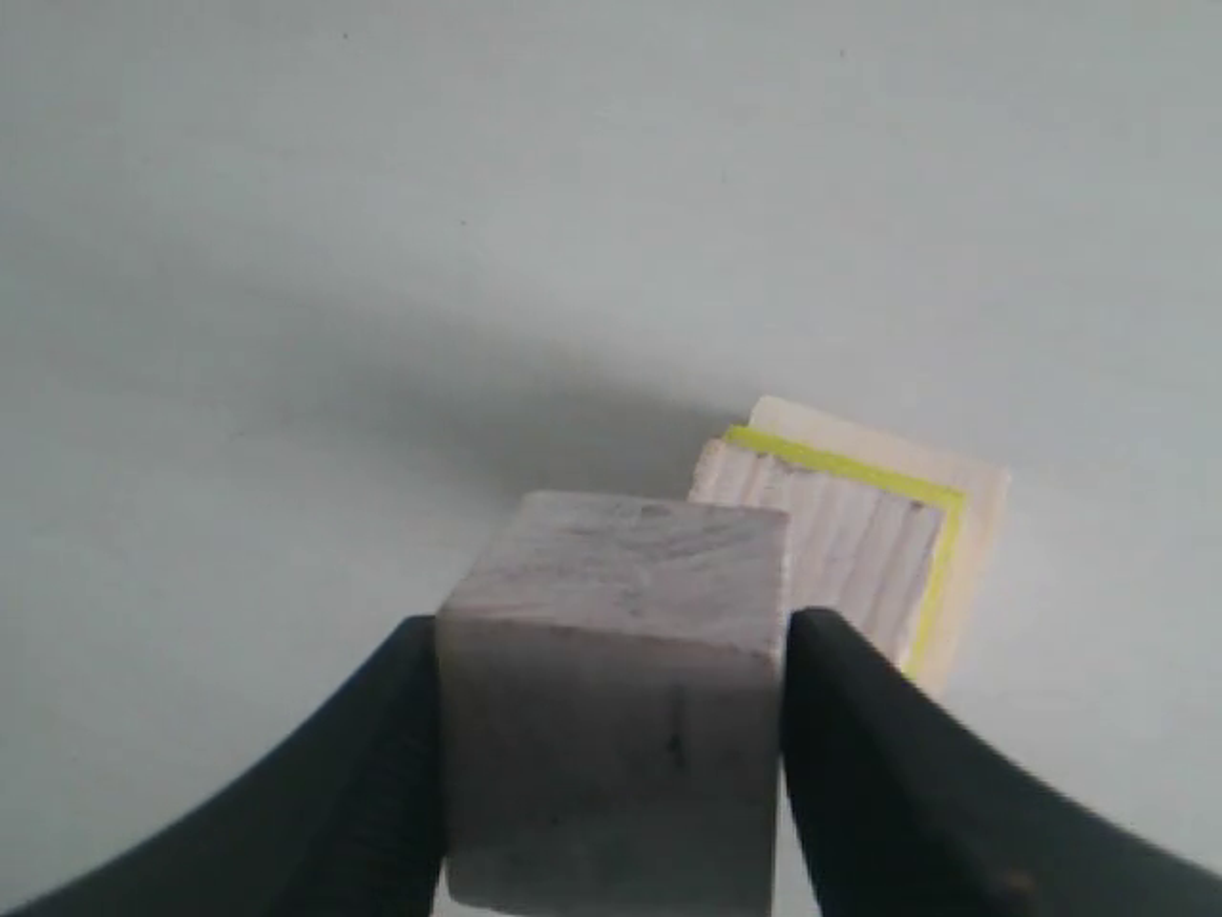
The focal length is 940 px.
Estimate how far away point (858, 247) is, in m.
0.383
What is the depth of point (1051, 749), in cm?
33.8
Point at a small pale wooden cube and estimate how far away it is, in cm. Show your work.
Location: (613, 635)
Edges: (444, 699), (777, 715)
Span in the image = √((777 − 444)² + (715 − 699)²) = 333 px
Actual span ≈ 3.6 cm
Depth = focal length × actual span ÷ span in the image = 940 × 3.6 ÷ 333 = 10.2 cm
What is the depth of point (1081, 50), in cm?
37.0
